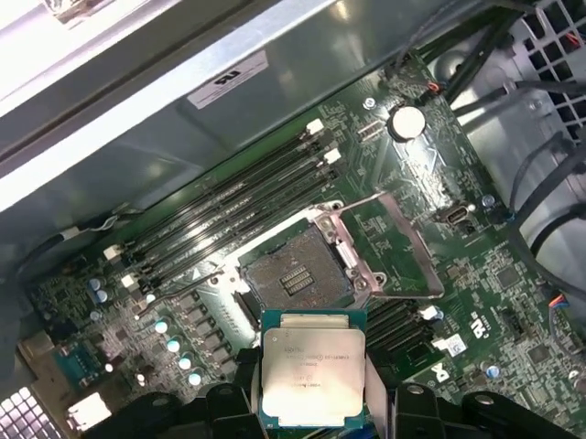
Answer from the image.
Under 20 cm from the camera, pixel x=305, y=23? Yes
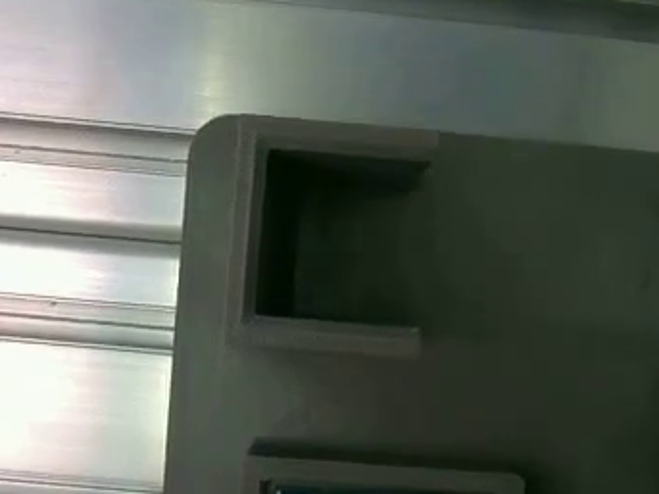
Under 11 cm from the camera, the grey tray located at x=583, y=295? No
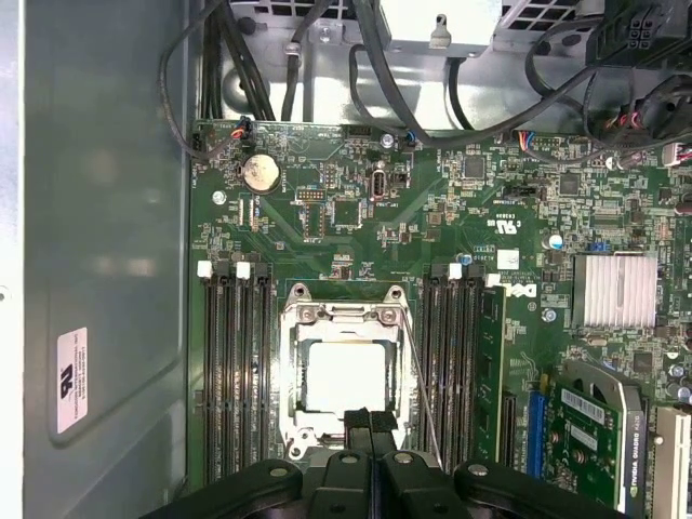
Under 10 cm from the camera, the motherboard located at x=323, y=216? No
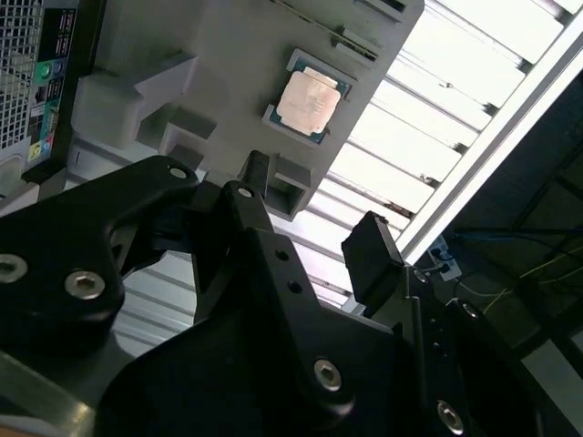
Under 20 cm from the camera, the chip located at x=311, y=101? No
